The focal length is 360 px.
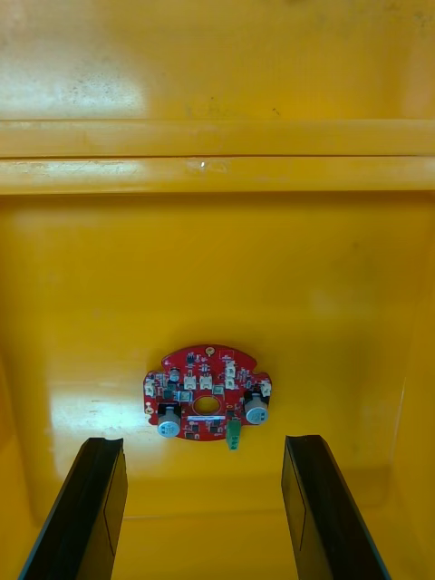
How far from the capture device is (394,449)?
29.1cm

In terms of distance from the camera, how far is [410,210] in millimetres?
234

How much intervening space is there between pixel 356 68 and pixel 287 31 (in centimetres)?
4.6

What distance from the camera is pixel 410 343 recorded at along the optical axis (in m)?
0.263

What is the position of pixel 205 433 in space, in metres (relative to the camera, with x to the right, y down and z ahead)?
(-0.003, 0.117, 0.273)

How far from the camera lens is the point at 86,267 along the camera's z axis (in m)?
0.235

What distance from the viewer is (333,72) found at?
209 mm

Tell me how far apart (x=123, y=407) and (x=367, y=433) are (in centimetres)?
19.5

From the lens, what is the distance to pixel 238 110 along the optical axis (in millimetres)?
212

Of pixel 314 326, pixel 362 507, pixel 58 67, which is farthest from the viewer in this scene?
pixel 362 507

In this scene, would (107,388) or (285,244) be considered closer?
(285,244)

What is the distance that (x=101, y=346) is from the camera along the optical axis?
0.827ft

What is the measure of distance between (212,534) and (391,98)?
350 mm

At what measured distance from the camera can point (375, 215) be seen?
9.19 inches

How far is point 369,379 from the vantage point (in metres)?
0.270

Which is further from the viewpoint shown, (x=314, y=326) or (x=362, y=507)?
(x=362, y=507)

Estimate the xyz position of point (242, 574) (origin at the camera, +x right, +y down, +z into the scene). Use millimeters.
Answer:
(26, 229, 275)

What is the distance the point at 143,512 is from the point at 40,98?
1.050 feet

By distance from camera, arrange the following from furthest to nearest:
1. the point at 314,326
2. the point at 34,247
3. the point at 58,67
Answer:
the point at 314,326, the point at 34,247, the point at 58,67

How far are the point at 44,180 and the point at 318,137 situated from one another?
4.87 inches

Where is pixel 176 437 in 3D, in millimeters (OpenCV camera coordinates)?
(-25, 122, 278)

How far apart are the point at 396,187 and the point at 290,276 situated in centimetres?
9.2
